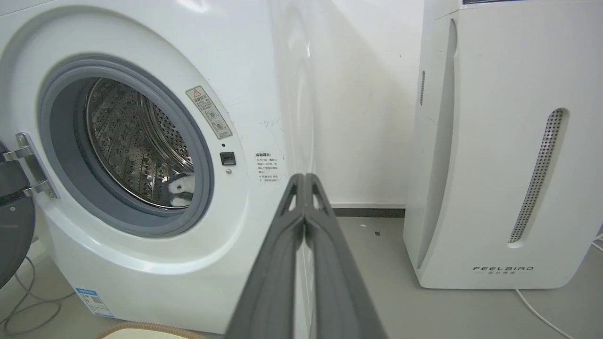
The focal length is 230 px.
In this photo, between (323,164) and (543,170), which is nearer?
(543,170)

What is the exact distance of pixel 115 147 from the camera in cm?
65.2

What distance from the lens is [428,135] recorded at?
526 mm

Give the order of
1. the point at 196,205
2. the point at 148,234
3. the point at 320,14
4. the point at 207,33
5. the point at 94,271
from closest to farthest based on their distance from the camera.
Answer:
1. the point at 207,33
2. the point at 196,205
3. the point at 148,234
4. the point at 94,271
5. the point at 320,14

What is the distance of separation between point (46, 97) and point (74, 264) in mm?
394

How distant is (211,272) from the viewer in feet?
1.487

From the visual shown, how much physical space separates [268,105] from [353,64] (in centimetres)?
56.1

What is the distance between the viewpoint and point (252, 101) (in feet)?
0.997

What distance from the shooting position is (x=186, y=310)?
527 mm

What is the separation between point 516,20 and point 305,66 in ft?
1.333

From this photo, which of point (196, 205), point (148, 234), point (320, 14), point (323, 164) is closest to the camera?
point (196, 205)

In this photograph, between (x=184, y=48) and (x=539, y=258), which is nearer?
(x=184, y=48)

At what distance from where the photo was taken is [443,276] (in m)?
0.597

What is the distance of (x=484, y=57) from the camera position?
15.05 inches

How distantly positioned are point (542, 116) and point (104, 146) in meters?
1.000

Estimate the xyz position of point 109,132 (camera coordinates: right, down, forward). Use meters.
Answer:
(-0.540, -0.099, 0.638)

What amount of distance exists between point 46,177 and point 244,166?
1.400 feet

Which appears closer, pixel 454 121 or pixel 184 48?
pixel 184 48

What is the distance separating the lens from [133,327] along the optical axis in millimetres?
460

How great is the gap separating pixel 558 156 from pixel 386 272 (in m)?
0.501

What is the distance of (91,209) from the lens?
0.460m

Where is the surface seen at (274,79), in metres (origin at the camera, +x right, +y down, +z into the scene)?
(-0.032, -0.109, 0.288)

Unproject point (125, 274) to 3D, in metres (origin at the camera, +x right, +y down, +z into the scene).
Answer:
(-0.390, 0.239, 0.501)
